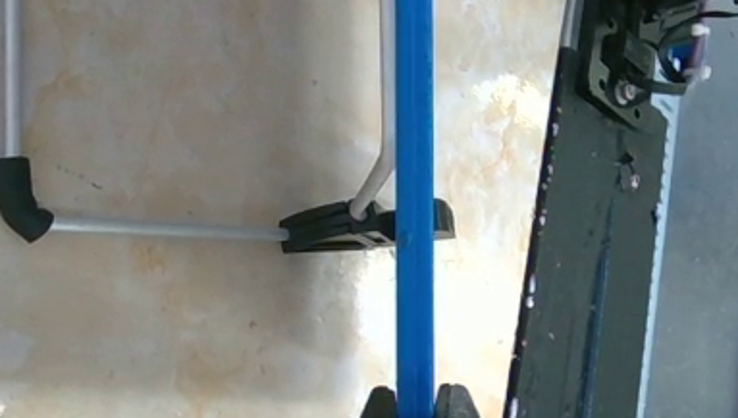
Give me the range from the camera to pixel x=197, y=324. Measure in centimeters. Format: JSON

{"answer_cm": 29.8}

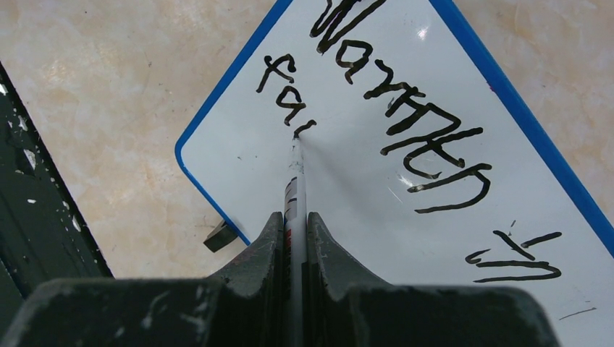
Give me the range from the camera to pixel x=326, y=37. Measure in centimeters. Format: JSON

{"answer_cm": 14.4}

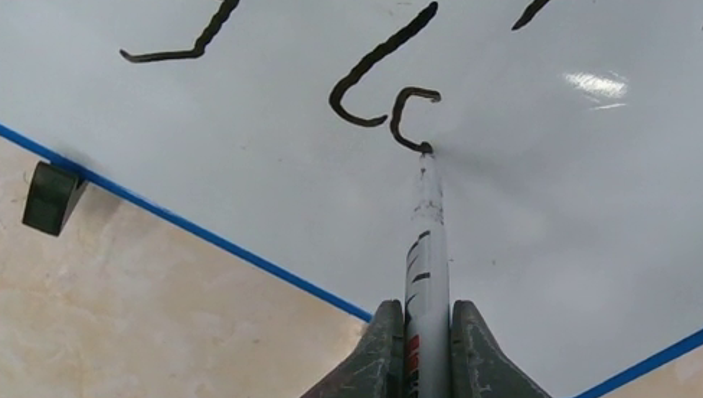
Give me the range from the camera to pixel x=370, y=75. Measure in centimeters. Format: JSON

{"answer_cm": 16.8}

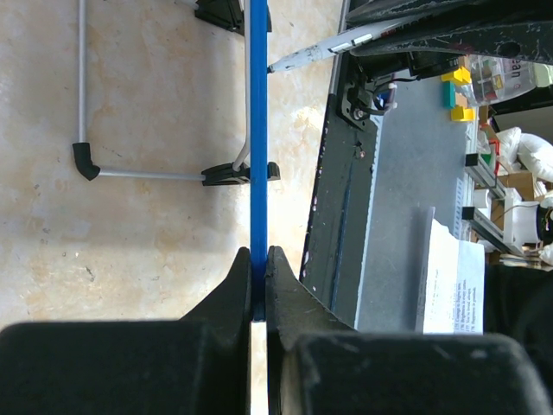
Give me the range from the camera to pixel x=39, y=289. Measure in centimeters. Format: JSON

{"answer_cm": 22.7}

